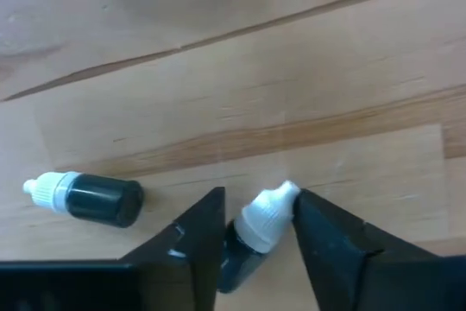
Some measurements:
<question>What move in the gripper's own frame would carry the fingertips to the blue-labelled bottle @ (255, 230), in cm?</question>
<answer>0.5 cm to the left; 0.3 cm down; 1.4 cm back</answer>
